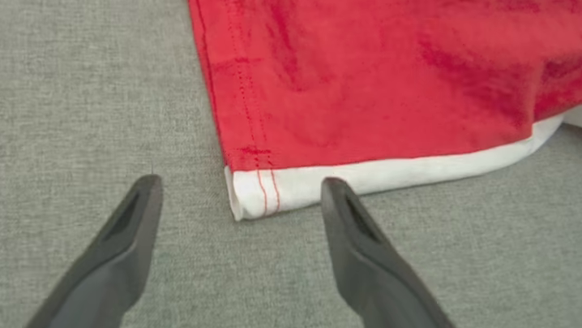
Give me the range from the camera to pixel (96, 8). 16.9 centimeters.
Give me the range from the camera to pixel (12, 132). 13.4 centimeters.
Give me the range from the camera to pixel (478, 140). 19.4 centimeters.
Give me the range from the camera to pixel (571, 1). 19.1 centimeters.
Give me the range from the camera to pixel (121, 280). 7.3 centimeters.
Give me the range from the camera to pixel (529, 293). 18.6 centimeters.
